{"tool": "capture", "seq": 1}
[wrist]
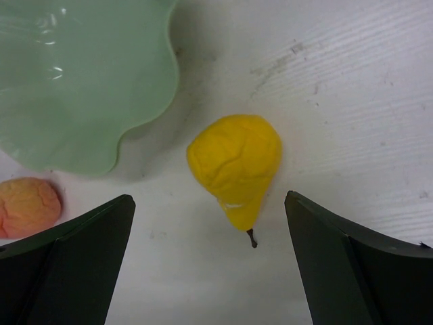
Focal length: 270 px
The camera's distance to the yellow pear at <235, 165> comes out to 0.166 m.
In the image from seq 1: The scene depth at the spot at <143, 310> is 0.277 m.
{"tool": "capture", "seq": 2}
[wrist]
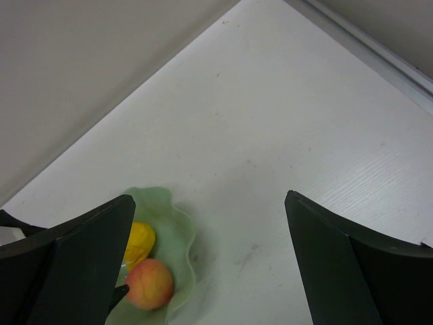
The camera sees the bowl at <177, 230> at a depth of 0.426 m.
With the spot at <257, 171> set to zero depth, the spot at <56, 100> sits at 0.197 m.
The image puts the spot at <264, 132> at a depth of 0.432 m.
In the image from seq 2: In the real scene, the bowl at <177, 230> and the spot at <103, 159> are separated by 0.284 m, point to point.
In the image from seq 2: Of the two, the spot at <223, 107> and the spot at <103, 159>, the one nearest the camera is the spot at <223, 107>.
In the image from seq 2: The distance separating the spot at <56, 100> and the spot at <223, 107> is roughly 0.402 m.
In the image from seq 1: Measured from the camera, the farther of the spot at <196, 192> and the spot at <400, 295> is the spot at <196, 192>.
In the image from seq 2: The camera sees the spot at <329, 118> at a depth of 0.391 m.
